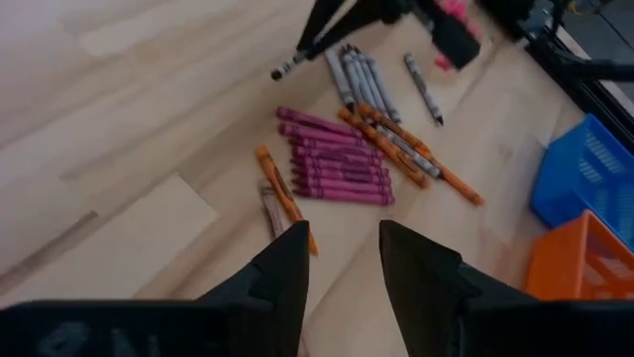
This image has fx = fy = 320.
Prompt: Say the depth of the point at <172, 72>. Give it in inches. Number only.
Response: 10

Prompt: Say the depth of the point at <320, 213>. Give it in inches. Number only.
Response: 10

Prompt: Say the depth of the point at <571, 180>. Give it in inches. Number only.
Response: 13

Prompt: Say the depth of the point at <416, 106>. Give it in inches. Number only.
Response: 14

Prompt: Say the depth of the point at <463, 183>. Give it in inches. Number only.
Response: 13

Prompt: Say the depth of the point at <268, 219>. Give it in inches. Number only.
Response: 9

